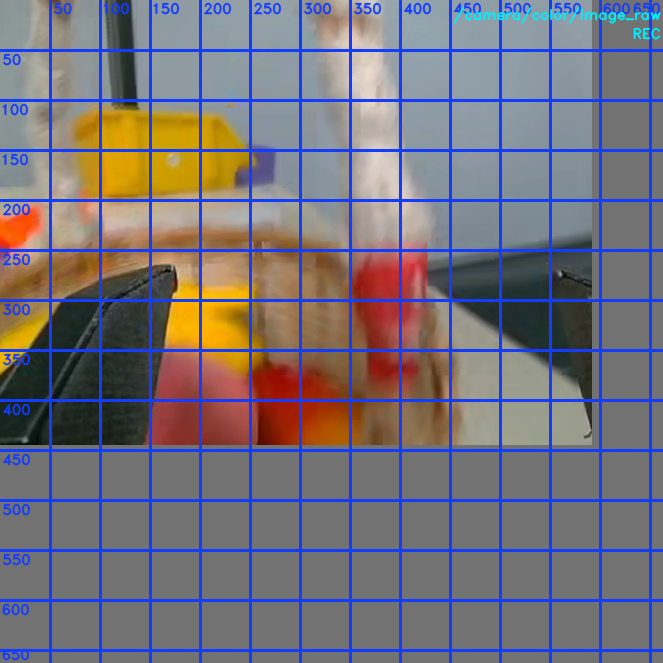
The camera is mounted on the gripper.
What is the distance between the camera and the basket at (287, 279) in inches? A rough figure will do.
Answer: 11 inches
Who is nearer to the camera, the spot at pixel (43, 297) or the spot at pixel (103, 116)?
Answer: the spot at pixel (43, 297)
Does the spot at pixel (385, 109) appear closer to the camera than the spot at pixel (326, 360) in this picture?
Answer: yep
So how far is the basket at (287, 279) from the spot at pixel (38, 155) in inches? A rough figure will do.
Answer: 5 inches
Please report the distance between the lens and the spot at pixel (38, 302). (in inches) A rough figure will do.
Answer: 10 inches
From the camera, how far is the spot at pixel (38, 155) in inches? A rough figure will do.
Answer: 9 inches
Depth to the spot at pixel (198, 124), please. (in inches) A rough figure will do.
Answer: 24 inches
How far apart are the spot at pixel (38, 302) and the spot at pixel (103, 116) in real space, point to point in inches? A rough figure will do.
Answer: 12 inches
